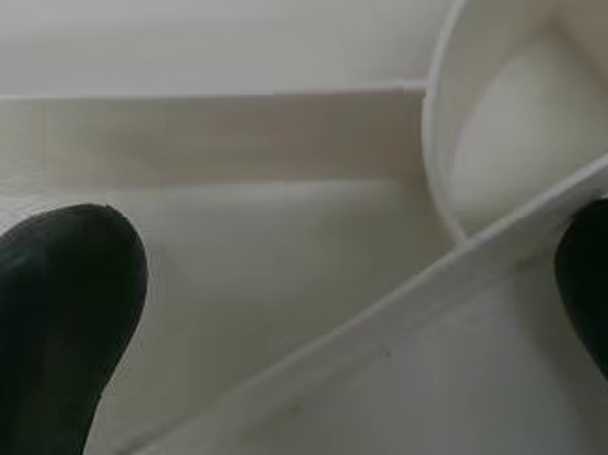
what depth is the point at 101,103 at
4.0 inches
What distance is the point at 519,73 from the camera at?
4.5 inches
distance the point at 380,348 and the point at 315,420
0.5 inches
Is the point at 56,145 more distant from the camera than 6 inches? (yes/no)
no
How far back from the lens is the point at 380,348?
4.2 inches
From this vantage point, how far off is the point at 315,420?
4.2 inches
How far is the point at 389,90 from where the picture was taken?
3.8 inches
